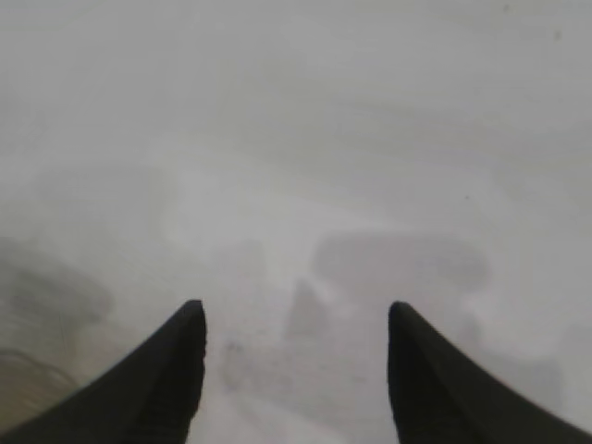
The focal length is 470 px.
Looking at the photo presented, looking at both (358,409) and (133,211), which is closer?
(358,409)

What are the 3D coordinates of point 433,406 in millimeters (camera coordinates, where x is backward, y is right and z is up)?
(-89, 25, -36)

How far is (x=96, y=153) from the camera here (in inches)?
12.43

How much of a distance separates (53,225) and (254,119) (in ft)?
0.469

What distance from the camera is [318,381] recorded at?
235 mm

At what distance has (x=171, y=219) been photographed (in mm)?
286

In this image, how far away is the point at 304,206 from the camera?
0.272m

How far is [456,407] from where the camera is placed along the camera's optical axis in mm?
77

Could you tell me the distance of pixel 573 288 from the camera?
0.236 metres

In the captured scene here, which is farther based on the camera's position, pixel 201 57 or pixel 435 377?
pixel 201 57

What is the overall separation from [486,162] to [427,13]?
0.329 ft

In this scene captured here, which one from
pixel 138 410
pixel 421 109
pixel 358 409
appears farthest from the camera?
pixel 421 109

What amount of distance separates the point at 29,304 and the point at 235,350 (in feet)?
0.438

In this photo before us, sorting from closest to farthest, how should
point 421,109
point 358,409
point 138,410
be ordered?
1. point 138,410
2. point 358,409
3. point 421,109

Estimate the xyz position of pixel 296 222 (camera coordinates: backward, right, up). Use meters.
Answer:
(-0.266, -0.001, -0.006)

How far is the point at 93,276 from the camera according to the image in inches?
11.07

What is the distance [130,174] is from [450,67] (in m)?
0.208

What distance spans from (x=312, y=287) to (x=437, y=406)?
0.535 feet

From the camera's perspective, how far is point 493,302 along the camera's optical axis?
234 millimetres

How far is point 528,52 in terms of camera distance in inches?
10.85

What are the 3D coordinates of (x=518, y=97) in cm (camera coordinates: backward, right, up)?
(-27.2, 12.5, 6.5)

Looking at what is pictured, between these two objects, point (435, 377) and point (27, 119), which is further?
point (27, 119)

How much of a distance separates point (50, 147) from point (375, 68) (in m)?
0.219
